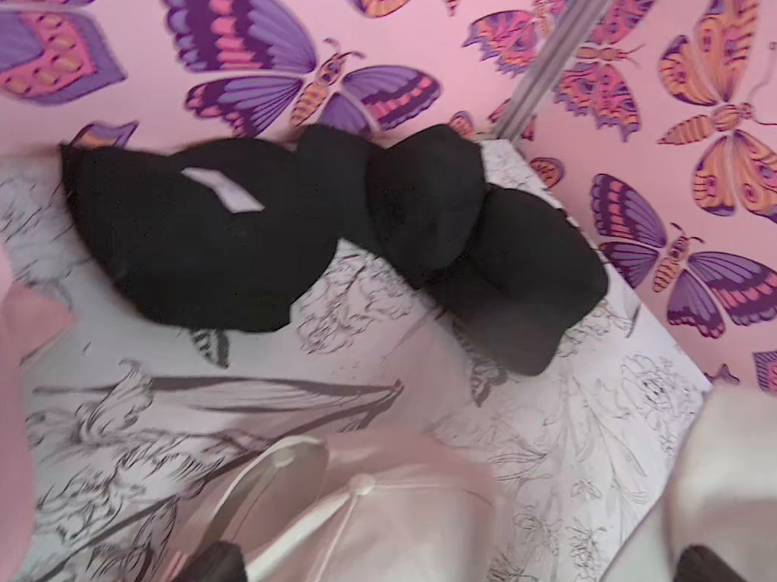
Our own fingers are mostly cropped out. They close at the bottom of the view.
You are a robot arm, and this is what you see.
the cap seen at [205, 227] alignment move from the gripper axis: left: 18.2 centimetres, down: 3.7 centimetres
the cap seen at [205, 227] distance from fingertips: 33.0 centimetres
